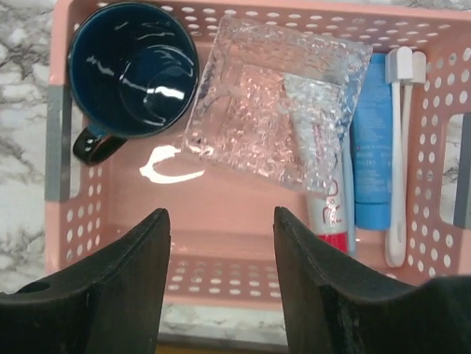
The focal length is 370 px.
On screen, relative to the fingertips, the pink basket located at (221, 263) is lower.
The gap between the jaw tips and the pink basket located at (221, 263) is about 18.3 centimeters.
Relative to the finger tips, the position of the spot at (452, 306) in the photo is lower.
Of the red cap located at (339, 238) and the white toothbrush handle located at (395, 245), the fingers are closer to the red cap.
